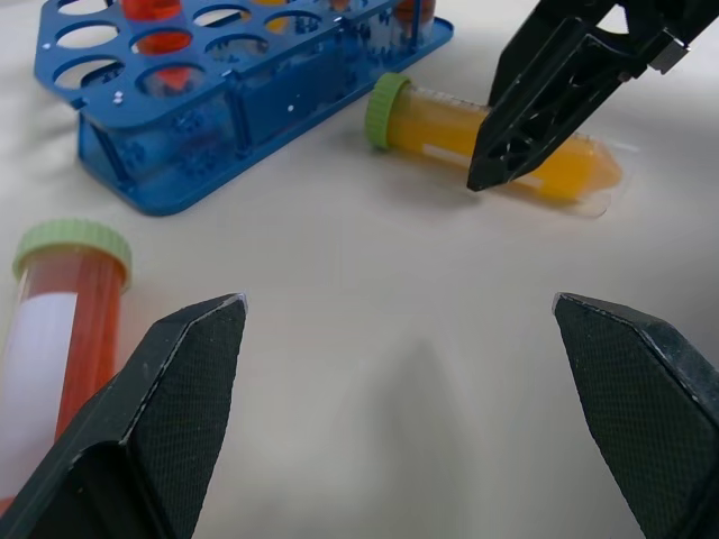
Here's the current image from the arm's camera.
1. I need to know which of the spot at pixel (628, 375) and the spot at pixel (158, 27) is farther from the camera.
The spot at pixel (158, 27).
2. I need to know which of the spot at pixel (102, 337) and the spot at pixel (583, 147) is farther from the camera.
The spot at pixel (583, 147).
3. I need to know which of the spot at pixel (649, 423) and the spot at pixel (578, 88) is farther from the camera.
The spot at pixel (578, 88).
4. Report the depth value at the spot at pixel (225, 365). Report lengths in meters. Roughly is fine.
0.09m.
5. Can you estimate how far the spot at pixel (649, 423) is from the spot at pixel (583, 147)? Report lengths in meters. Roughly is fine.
0.15m.
